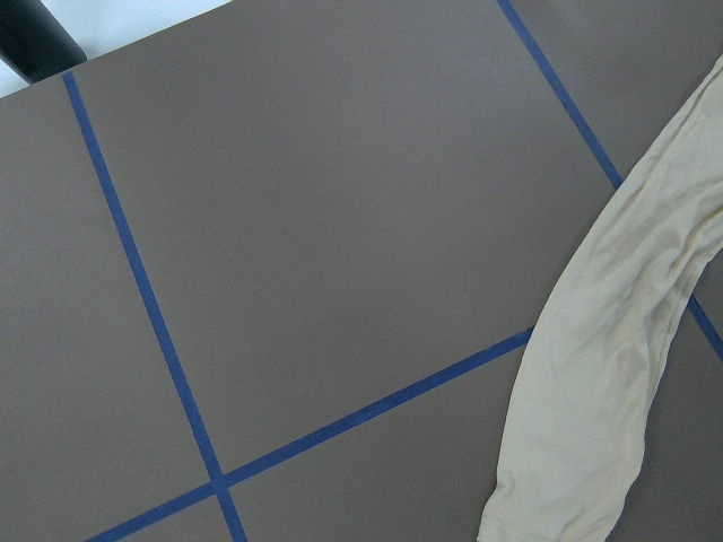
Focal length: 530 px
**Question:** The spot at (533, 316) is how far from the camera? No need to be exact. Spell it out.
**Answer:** forty-two centimetres

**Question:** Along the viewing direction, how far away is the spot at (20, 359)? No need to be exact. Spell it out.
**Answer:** forty-three centimetres

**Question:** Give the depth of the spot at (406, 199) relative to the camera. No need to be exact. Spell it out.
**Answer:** forty-five centimetres

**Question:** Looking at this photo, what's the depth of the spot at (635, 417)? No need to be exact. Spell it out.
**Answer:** forty centimetres

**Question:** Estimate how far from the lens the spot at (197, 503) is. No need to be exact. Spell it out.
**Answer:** forty centimetres

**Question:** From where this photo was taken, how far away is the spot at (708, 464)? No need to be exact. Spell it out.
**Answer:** thirty-nine centimetres

